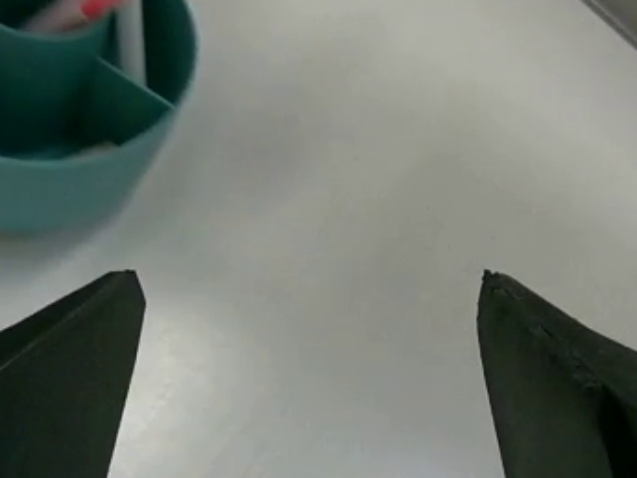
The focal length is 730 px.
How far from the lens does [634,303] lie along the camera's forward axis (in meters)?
0.53

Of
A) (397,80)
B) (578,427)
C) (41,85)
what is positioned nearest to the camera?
(578,427)

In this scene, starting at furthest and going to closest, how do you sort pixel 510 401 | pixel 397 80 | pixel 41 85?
pixel 397 80 > pixel 41 85 > pixel 510 401

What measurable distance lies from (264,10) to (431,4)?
6.09 inches

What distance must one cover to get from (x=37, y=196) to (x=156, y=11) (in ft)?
0.39

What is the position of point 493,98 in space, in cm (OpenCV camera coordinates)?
(13.9, -11.1, 56.4)

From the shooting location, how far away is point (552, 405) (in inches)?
3.90

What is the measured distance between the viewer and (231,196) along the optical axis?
1.403 ft

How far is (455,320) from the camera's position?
0.46 m

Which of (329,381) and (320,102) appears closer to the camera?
(329,381)

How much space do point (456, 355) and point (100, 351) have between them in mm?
348

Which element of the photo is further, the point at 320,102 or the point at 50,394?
the point at 320,102

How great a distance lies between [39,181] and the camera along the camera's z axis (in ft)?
0.98

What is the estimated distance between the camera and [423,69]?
0.54 meters

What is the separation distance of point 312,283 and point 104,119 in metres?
0.15

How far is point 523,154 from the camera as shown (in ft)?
1.81

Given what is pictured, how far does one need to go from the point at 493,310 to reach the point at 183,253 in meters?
0.29

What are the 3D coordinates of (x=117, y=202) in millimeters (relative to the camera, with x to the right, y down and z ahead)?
(-104, -19, 375)

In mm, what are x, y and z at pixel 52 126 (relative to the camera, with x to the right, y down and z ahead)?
(-126, -53, 342)

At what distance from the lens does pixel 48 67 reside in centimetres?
30.0

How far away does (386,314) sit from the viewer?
1.440 ft

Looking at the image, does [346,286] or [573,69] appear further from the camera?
[573,69]

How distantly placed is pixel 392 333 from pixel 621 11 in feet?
1.78
